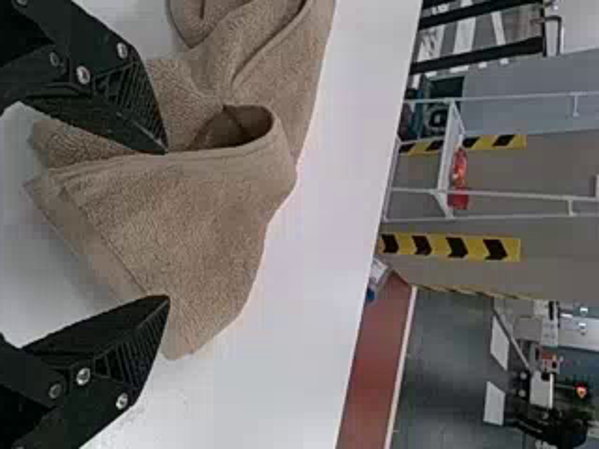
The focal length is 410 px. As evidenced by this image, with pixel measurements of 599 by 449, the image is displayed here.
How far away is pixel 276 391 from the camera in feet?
1.230

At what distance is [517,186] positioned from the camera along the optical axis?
2.043 metres

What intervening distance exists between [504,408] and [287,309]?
26.593ft

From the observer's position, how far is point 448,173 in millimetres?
1994

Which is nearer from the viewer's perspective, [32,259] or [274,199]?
[32,259]

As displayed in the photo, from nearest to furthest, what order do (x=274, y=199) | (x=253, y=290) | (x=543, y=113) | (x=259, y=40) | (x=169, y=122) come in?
(x=169, y=122) → (x=259, y=40) → (x=274, y=199) → (x=253, y=290) → (x=543, y=113)

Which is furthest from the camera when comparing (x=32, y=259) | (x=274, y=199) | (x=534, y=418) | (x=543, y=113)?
(x=534, y=418)

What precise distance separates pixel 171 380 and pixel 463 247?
6.639ft

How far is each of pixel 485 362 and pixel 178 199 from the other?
6212 millimetres

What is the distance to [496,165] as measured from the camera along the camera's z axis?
2.147 m

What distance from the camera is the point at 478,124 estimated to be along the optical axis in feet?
7.583

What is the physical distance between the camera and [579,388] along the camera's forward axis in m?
9.302

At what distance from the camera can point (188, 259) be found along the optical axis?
0.833ft

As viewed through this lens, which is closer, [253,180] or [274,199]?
[253,180]

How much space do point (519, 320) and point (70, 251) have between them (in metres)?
8.366

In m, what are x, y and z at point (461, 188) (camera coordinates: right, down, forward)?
(0.835, -0.188, 2.057)

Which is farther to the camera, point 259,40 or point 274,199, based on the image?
point 274,199

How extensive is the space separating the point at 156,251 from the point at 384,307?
2.499 m

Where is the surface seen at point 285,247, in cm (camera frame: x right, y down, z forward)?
(-1.3, 2.2, 38.3)

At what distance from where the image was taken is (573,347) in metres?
10.341

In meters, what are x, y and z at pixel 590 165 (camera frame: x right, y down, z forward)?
(1.414, -0.286, 1.899)

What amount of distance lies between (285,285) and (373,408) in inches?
95.43

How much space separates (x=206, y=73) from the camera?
0.810ft
